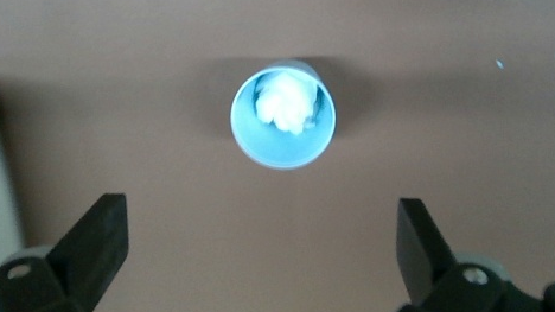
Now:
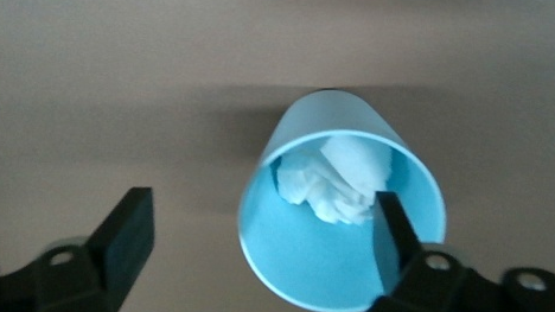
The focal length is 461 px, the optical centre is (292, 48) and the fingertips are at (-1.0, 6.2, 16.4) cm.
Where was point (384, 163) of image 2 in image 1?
[311, 93]
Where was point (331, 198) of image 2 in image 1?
[285, 116]
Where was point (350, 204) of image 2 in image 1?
[294, 118]
